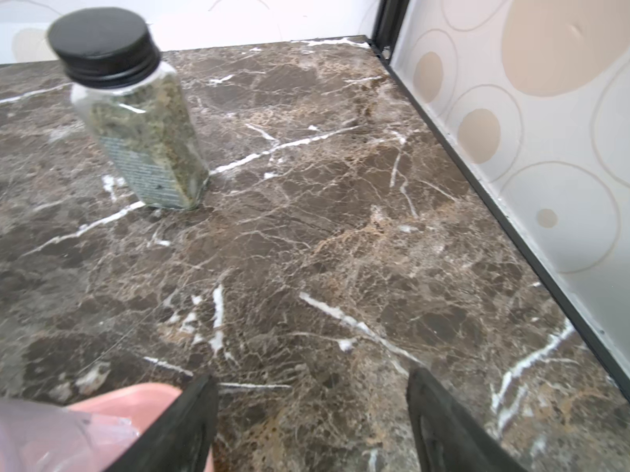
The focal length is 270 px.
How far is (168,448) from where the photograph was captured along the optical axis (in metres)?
0.065

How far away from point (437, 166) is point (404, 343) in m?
0.160

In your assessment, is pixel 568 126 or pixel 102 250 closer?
pixel 102 250

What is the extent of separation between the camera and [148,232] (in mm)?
191

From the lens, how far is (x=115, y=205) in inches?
7.83

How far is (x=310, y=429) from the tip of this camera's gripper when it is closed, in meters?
0.071

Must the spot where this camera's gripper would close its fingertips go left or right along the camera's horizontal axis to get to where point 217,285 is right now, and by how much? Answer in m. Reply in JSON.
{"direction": "left", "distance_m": 0.063}

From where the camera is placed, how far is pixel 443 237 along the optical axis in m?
0.213

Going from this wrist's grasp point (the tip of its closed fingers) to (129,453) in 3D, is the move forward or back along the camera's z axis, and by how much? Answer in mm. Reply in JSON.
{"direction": "back", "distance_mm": 34}

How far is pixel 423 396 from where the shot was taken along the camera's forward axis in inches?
3.27

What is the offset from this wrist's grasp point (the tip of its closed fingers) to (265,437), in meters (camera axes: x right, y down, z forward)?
(-0.025, 0.051, 0.047)

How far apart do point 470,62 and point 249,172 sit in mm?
276

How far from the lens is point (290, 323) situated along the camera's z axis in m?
0.171

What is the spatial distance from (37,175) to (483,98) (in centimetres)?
42.4

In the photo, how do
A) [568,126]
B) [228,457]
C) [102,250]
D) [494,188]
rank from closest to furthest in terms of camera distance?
[228,457]
[102,250]
[568,126]
[494,188]

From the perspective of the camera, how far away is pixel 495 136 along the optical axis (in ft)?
0.955

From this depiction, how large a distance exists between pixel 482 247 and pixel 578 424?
0.369ft

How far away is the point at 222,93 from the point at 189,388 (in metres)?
0.270

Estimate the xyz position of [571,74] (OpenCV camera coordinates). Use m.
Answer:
(0.213, -0.126, 0.221)

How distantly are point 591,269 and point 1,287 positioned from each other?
44.7cm

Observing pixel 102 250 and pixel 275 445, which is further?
pixel 102 250

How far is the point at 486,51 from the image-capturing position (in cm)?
27.9

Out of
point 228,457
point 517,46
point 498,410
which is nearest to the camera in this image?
point 228,457

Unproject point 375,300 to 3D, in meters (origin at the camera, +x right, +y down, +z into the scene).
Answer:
(0.042, 0.042, 0.184)

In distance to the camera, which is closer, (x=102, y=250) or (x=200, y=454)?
(x=200, y=454)

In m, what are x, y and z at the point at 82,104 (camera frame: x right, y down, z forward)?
(-0.115, -0.061, 0.130)

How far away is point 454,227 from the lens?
8.61 inches
